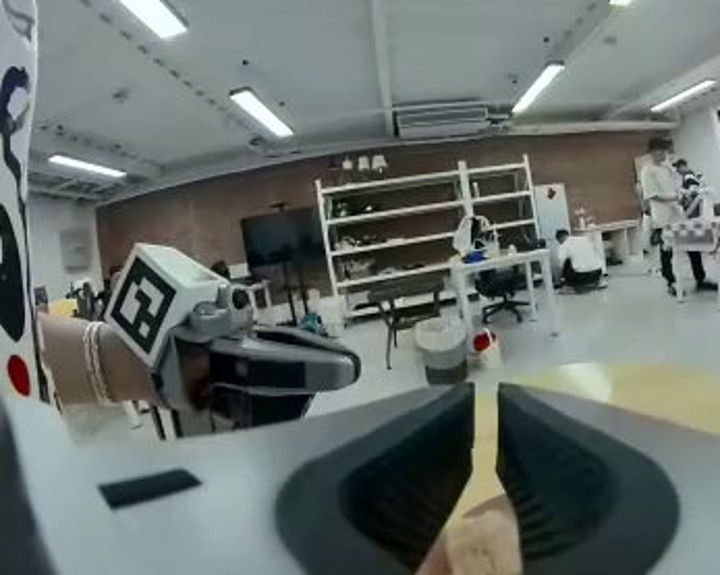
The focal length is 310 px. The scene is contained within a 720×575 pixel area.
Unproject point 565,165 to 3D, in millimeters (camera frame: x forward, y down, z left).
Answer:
(3930, -1922, -3149)

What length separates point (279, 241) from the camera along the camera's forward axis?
16.278 feet

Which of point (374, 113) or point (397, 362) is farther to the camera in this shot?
point (374, 113)

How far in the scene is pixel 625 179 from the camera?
12.007 ft

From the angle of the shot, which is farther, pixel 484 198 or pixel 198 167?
pixel 198 167

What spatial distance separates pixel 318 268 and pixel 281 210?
3.467 feet

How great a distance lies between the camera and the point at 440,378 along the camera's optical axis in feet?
7.272

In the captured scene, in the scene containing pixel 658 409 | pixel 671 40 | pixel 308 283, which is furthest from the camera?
pixel 308 283

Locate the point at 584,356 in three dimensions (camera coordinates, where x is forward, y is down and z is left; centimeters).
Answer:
(193.8, 58.8, -160.9)

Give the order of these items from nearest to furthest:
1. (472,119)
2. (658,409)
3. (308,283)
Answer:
(658,409) → (472,119) → (308,283)

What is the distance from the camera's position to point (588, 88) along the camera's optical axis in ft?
10.096

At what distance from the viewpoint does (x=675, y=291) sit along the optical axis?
6.960 ft

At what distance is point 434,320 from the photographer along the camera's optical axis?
2399 mm

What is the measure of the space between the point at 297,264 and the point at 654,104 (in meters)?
6.228

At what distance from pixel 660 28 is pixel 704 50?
0.955m

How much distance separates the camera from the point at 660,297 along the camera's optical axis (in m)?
2.272

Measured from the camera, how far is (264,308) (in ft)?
17.278

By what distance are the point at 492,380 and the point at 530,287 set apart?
1.288 meters

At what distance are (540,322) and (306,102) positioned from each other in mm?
3900

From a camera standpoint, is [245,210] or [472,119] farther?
[245,210]

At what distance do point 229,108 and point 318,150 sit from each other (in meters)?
1.625

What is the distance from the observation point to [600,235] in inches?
157.03

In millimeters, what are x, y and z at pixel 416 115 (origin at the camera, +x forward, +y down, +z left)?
(3985, -2414, -661)
